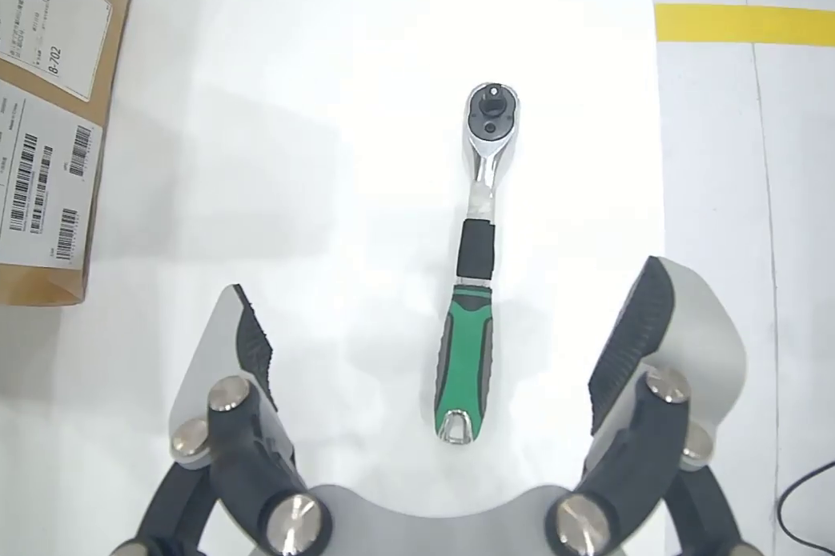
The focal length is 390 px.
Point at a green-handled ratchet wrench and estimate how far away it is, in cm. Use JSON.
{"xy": [491, 120], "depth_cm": 21.8}
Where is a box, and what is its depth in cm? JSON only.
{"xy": [39, 6], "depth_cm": 20.4}
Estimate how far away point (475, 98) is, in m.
0.221
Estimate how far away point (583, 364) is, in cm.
22.8
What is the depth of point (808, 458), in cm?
70.8
